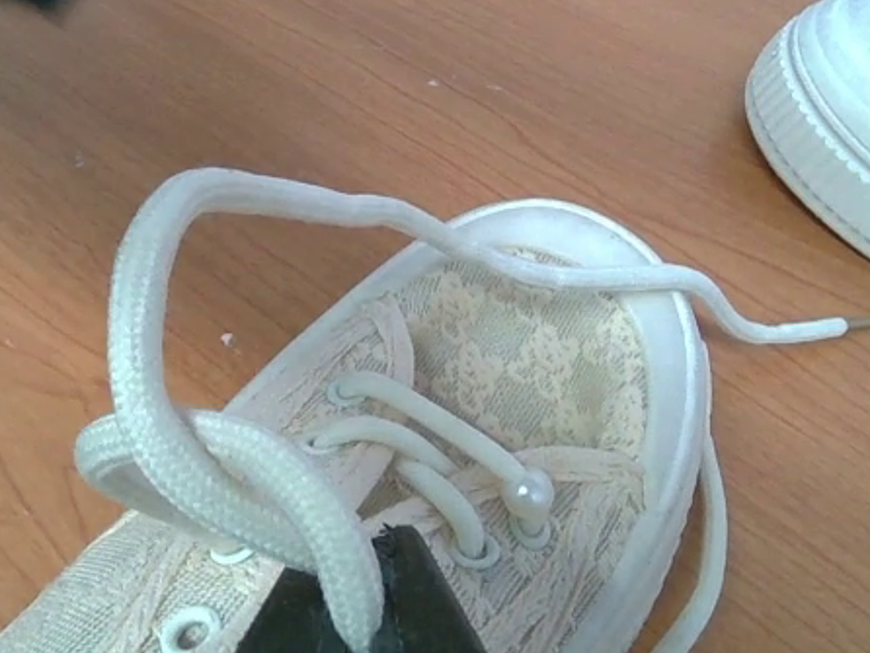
[request] After mirroring the image top-to-bottom, on which side of the gripper, left or right, would the shoe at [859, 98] sit?
[reply] Right.
[request] Relative to the shoe, is steering to the left a move away from or toward it?
[reply] Away from.
[request] Of the two sideways gaps around the ribbed sole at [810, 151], is the gap to the left border the larger one?
[reply] Yes.
